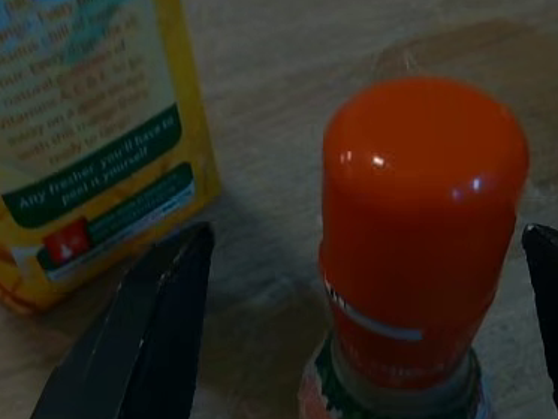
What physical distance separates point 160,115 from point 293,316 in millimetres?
66

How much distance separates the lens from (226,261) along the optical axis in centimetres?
18.4

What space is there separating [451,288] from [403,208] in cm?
1.6

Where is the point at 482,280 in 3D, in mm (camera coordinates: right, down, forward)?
(29, 10, 82)

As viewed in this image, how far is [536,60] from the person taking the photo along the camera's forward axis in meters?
0.237

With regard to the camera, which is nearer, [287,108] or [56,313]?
[56,313]

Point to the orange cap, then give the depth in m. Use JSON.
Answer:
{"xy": [422, 250], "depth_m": 0.074}

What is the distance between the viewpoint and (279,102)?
23.3 cm

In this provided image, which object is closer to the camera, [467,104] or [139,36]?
[467,104]

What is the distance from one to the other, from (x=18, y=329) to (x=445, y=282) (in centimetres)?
13.6

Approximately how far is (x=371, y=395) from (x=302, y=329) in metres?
0.057

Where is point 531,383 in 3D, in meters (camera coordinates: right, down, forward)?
(0.064, 0.044, 0.148)

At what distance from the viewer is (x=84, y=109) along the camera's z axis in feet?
0.476

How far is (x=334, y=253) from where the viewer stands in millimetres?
84

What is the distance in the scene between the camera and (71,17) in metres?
0.129

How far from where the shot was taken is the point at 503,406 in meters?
0.145

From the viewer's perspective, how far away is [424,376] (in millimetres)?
100

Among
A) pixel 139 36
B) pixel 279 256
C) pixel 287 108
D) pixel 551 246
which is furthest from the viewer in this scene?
pixel 287 108
